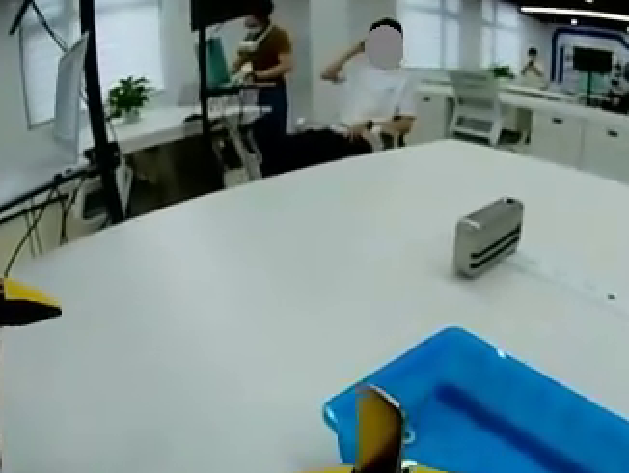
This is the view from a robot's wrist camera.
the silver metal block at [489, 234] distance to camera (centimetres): 42
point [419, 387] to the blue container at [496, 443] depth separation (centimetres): 4
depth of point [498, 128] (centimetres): 243
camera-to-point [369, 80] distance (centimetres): 211
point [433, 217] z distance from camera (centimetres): 60
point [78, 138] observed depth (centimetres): 65
